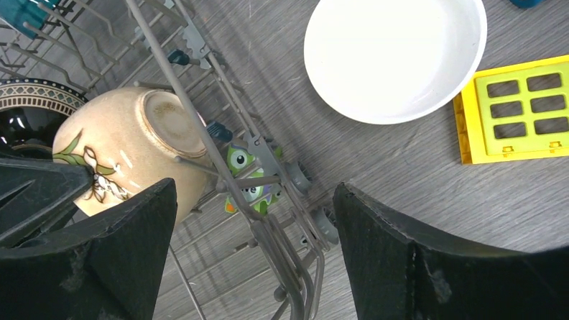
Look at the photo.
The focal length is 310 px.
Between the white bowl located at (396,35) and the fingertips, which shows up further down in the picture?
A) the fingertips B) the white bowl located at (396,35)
A)
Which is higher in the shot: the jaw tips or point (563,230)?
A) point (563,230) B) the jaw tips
B)
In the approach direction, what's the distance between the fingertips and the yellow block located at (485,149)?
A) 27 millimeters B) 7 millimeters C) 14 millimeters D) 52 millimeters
D)
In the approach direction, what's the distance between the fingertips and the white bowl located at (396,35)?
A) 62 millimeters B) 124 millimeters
B)
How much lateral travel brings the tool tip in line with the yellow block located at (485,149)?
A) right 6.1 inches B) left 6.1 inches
A)
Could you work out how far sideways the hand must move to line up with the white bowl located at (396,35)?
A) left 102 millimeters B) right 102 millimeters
B)
